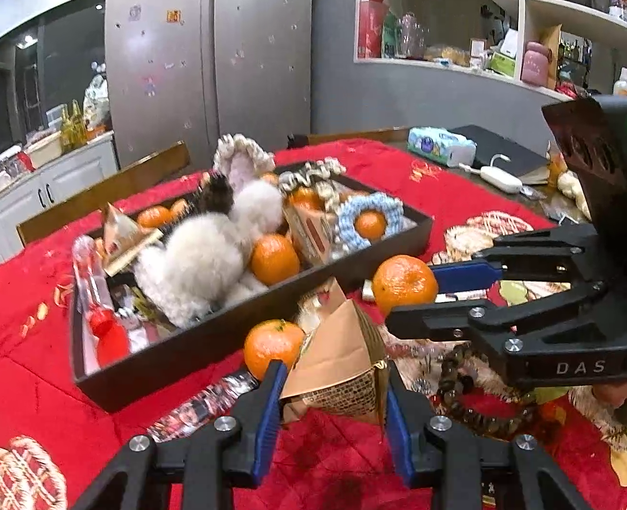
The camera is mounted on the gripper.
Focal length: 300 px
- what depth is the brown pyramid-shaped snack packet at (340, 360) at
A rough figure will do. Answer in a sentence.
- Its depth is about 90 mm.
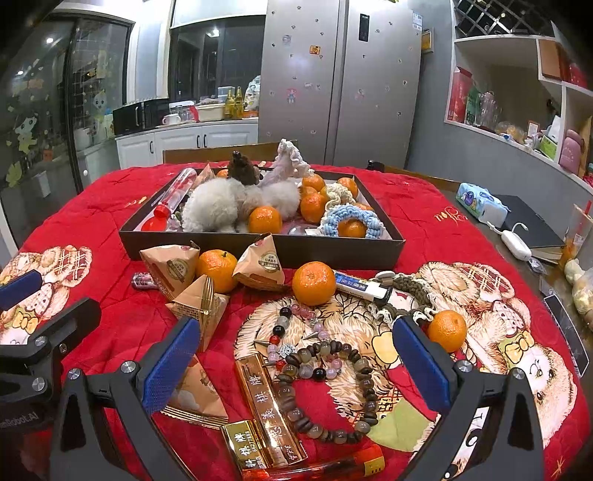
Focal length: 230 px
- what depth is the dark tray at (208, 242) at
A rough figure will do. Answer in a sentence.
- Its depth is about 211 mm.
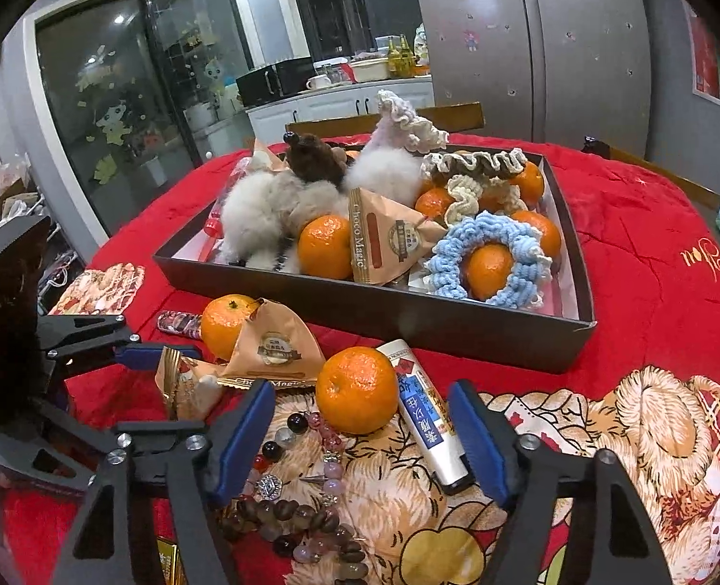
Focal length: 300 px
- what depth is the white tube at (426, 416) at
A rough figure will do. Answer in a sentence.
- Its depth is about 115 mm.
